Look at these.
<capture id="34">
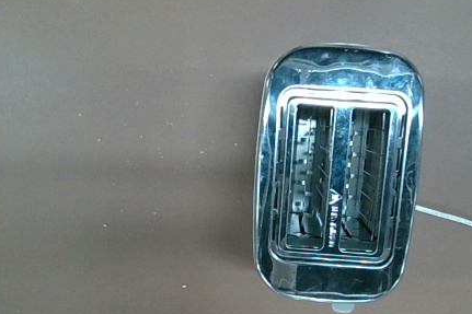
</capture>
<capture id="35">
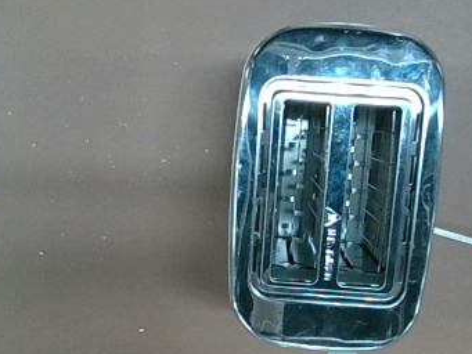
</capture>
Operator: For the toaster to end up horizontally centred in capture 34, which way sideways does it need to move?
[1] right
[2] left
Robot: [2] left
